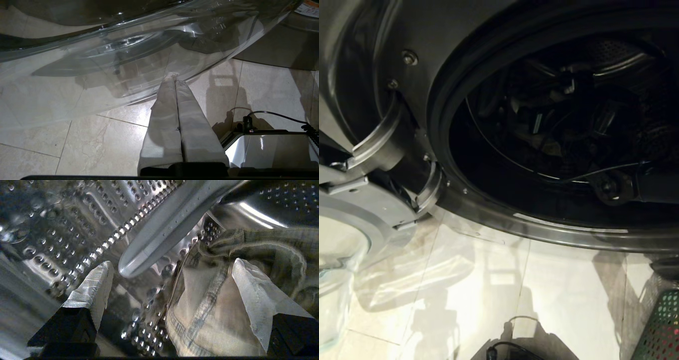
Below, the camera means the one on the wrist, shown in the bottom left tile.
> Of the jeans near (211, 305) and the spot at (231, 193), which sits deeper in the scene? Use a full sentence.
Comparing how far the jeans near (211, 305) and the spot at (231, 193) are from the camera, the farther is the spot at (231, 193).
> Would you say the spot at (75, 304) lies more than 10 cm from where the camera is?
No.
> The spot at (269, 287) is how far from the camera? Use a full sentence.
The distance between the lens and the spot at (269, 287) is 8.4 cm.
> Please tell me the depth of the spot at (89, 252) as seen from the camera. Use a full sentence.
Relative to the camera, the spot at (89, 252) sits at a depth of 22.2 cm.
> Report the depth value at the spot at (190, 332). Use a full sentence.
The spot at (190, 332) is at a depth of 16.2 cm.
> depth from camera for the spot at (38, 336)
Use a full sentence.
The camera's distance to the spot at (38, 336) comes out to 6.2 cm.
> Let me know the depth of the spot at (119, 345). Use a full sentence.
The spot at (119, 345) has a depth from the camera of 22.7 cm.
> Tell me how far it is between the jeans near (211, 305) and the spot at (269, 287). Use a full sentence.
From the jeans near (211, 305) to the spot at (269, 287) it is 7.3 cm.
